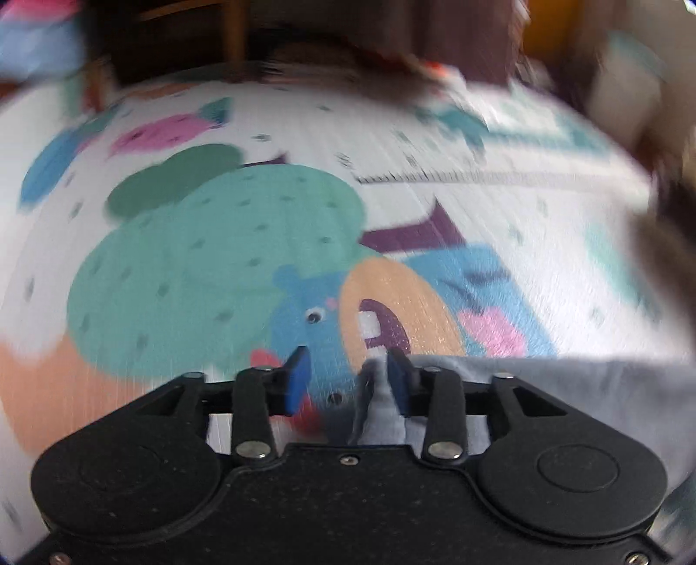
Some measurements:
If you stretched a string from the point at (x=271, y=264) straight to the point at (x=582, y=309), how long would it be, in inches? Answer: 13.1 in
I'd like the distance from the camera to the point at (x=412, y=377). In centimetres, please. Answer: 10.4 cm
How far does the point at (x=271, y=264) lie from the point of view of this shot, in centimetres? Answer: 28.7 cm
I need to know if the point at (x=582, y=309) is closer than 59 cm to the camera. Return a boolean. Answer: True
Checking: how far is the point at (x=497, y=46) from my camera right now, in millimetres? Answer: 427 mm
